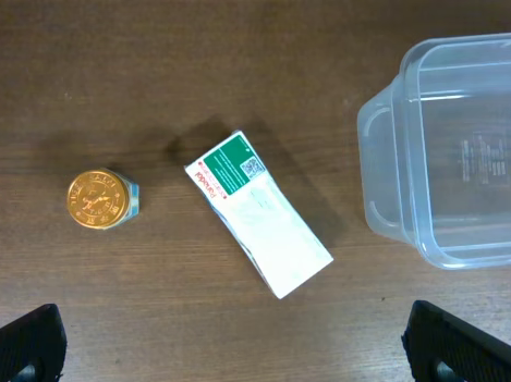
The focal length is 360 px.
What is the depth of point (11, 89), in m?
0.281
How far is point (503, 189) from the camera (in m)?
0.309
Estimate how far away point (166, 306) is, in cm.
28.7
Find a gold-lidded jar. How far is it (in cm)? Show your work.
Position in the image: (102, 194)
Endpoints: (102, 169), (102, 229)
Size in pixels = 229 - 169 = 60 px
Actual size ≈ 4.0 cm
Depth = focal length * actual size / size in pixels = 360 * 4.0 / 60 = 24.0 cm
